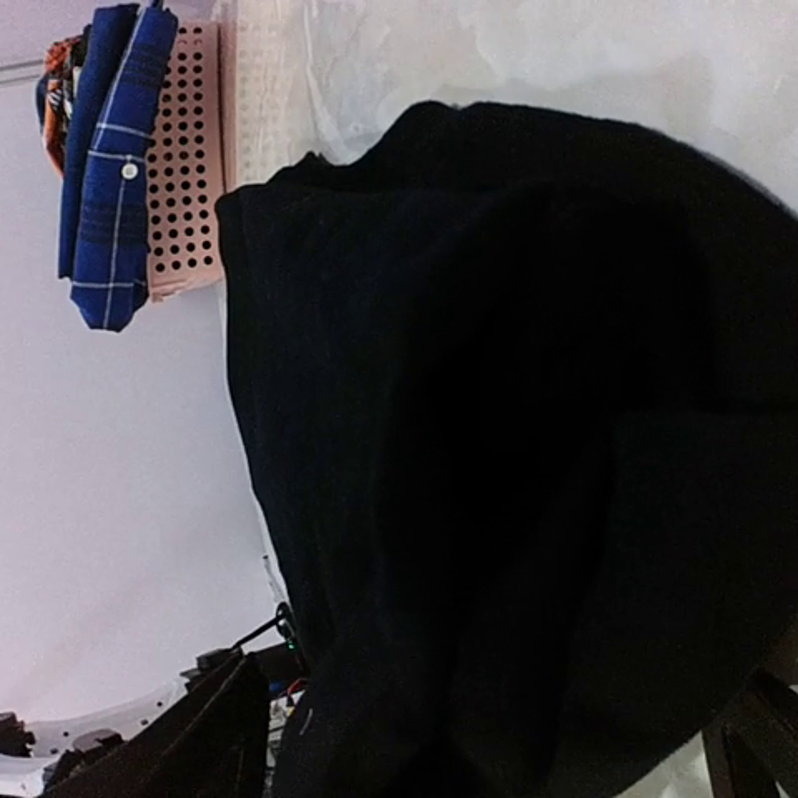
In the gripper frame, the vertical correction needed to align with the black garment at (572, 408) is 4.8 cm up.
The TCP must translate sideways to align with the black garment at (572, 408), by 1.4 cm to the right.
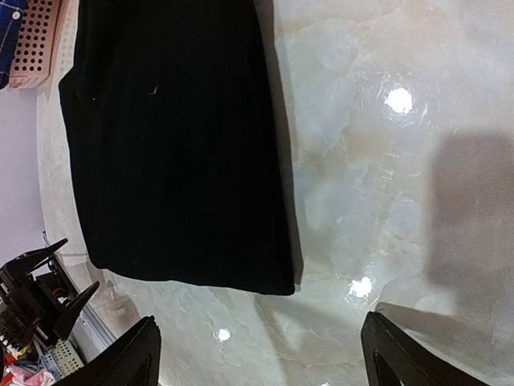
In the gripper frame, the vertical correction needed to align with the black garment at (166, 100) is 7.5 cm up.
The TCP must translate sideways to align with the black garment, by 5.0 cm to the left.
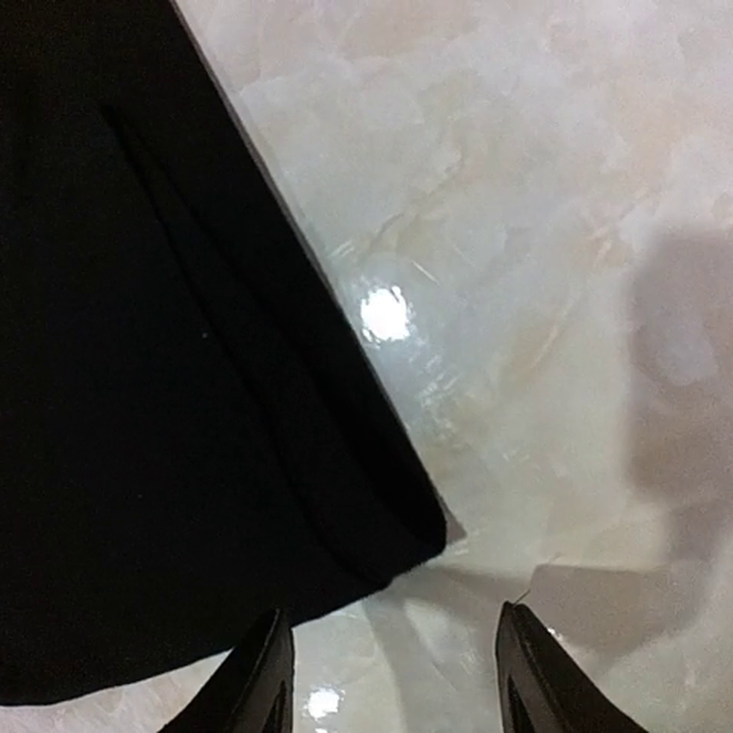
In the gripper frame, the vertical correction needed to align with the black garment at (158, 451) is 1.2 cm up.
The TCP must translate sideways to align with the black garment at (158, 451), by 6.3 cm to the left.
